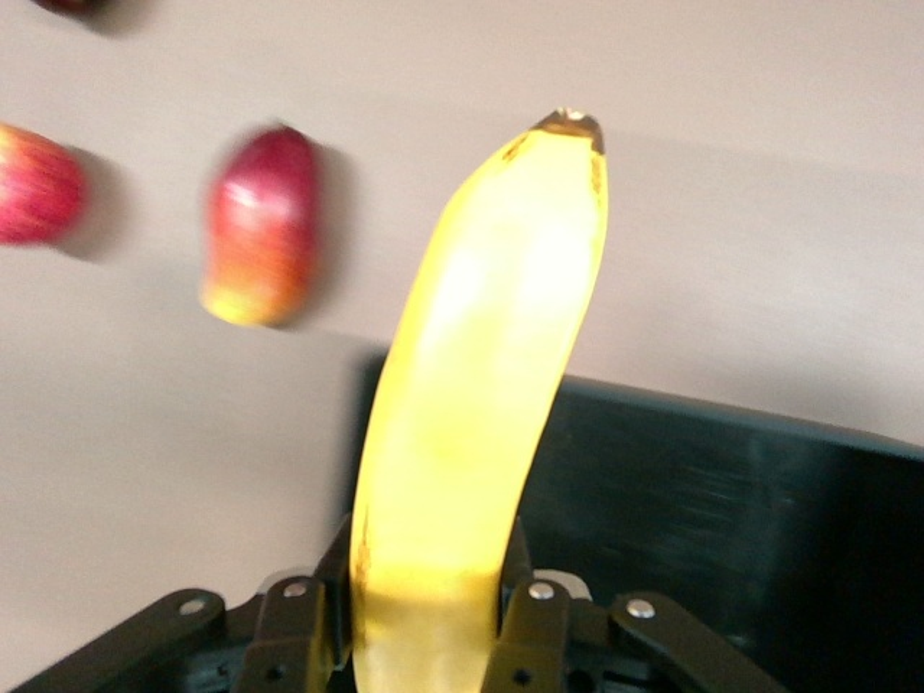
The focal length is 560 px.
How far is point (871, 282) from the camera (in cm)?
33.2
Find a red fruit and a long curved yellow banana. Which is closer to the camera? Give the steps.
Red fruit: pixel (44, 184), depth ≈ 33.4 cm
Long curved yellow banana: pixel (498, 299), depth ≈ 11.0 cm
Depths: 11.0 < 33.4
Answer: long curved yellow banana
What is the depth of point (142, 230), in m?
0.378
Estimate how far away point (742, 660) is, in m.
0.094
